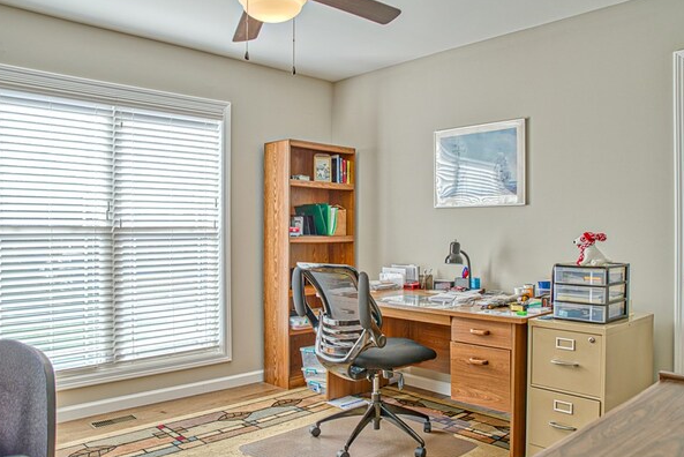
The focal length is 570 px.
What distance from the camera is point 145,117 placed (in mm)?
3867

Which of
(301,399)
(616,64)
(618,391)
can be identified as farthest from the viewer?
(301,399)

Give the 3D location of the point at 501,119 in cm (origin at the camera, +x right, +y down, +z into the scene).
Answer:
(106, -73, 382)

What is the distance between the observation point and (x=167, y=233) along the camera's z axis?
156 inches

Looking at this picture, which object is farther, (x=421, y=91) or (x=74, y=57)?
(x=421, y=91)

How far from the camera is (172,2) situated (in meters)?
3.23

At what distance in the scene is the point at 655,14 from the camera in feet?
10.3

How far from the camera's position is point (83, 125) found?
3.58 metres

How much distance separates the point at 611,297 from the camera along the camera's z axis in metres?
2.77

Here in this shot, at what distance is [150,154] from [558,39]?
108 inches

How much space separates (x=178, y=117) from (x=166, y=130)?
0.13 metres

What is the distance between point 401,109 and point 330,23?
3.58ft

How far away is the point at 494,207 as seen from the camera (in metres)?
3.84

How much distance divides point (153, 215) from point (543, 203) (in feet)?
8.43

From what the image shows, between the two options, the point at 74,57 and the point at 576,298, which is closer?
the point at 576,298

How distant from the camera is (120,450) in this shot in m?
3.05

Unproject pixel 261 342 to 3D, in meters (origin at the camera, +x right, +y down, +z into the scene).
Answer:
(-0.63, 0.89, 4.46)

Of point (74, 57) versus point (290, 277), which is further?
point (290, 277)

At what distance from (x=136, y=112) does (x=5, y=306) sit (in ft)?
4.76

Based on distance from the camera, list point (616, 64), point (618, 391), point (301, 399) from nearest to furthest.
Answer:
point (618, 391) < point (616, 64) < point (301, 399)

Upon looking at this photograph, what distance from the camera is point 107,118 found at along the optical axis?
3.68m

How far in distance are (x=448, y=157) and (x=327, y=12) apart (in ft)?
4.48

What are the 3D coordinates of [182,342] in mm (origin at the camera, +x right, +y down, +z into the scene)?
(-1126, 804, 4030)
